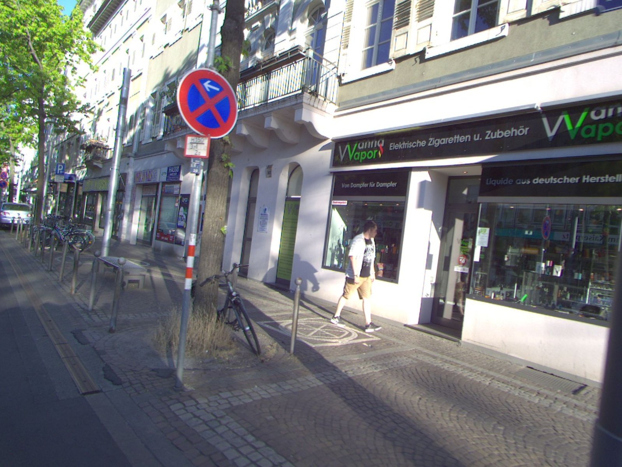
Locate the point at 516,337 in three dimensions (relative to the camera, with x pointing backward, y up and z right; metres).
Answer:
(-5.63, -1.53, 3.13)

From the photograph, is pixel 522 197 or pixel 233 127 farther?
pixel 522 197

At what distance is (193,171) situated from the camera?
1526 cm

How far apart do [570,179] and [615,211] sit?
3.21 feet

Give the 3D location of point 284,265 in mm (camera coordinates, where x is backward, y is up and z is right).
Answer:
(-10734, -862, -716)

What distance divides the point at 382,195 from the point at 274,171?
4117mm

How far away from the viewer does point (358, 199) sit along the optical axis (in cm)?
841

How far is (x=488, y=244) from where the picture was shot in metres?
6.16

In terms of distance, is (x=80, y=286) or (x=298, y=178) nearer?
(x=80, y=286)

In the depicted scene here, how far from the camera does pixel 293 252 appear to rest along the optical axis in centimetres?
1051

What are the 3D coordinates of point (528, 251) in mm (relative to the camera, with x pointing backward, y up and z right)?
(-9668, -450, 5647)

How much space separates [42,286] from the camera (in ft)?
26.0

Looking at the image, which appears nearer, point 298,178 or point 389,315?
point 389,315

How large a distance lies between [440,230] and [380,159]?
6.17ft

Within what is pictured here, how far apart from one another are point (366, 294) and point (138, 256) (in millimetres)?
11521

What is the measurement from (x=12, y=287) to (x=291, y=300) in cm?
546

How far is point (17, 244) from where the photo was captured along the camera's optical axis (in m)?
15.4

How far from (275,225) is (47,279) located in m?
5.35

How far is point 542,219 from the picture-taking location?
37.3ft

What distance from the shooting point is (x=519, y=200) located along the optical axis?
5772 mm

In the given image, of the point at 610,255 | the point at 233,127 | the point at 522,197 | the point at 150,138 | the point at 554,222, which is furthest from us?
the point at 150,138

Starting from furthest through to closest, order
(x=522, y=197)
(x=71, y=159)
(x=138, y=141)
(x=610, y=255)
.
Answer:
1. (x=71, y=159)
2. (x=138, y=141)
3. (x=610, y=255)
4. (x=522, y=197)

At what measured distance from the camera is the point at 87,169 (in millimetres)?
29333
